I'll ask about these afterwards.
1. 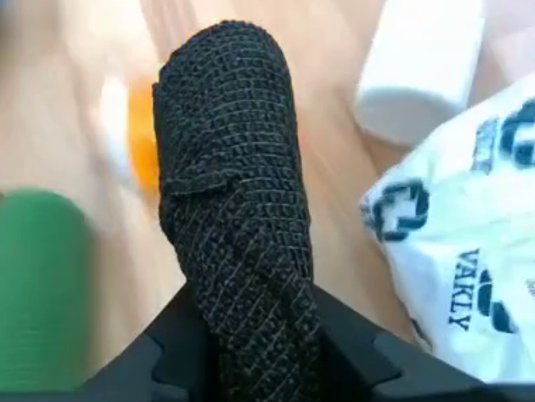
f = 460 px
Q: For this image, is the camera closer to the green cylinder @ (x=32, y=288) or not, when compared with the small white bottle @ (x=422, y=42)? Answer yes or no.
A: yes
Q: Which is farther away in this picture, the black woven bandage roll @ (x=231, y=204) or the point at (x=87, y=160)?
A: the point at (x=87, y=160)
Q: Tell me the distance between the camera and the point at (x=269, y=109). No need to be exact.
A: 0.09 m
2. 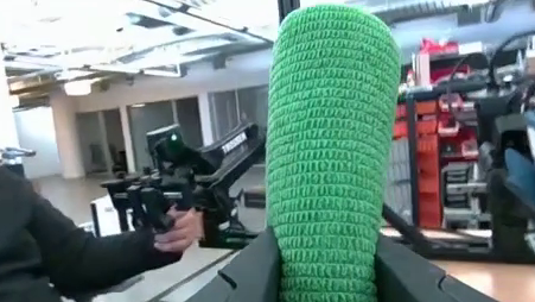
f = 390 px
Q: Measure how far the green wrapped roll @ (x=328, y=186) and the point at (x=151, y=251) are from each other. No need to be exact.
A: 0.80 m
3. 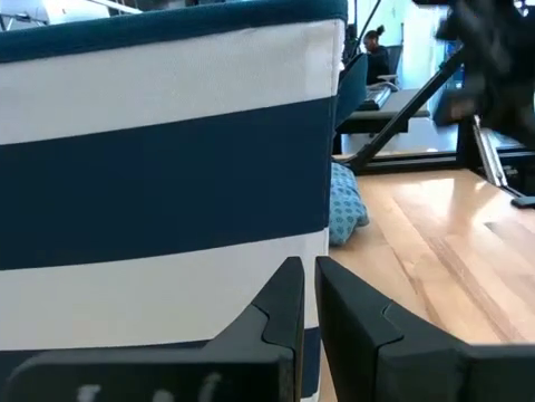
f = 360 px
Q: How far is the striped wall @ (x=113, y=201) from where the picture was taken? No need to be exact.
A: 0.16 m
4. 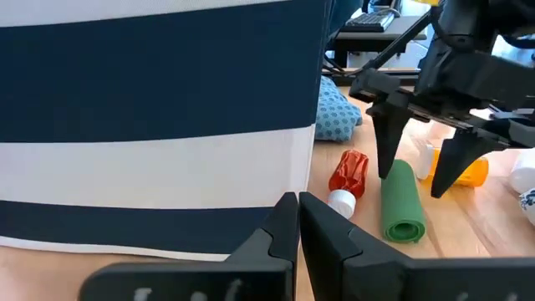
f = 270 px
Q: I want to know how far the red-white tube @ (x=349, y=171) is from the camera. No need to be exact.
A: 0.34 m
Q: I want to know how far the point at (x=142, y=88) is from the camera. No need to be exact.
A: 0.15 m
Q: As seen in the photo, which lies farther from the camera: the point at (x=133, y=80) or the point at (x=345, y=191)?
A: the point at (x=345, y=191)
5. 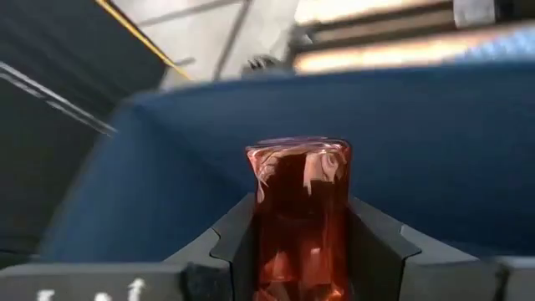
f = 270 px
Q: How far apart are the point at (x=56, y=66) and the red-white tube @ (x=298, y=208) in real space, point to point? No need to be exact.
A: 1.89 m
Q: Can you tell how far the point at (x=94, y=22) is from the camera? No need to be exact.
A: 1.63 m
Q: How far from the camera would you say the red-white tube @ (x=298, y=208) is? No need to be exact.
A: 0.08 m
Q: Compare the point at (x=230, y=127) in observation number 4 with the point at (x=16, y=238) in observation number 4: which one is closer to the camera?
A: the point at (x=230, y=127) in observation number 4
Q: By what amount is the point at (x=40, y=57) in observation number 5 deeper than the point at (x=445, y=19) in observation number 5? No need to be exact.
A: 0.99 m
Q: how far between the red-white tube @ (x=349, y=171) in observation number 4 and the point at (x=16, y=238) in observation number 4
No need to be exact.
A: 0.36 m
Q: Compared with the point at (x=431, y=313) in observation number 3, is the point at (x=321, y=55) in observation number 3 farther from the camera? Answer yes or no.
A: no
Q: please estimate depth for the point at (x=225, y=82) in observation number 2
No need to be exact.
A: 5.37 m
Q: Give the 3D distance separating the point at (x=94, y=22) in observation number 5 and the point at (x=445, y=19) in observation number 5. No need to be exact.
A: 1.89 m
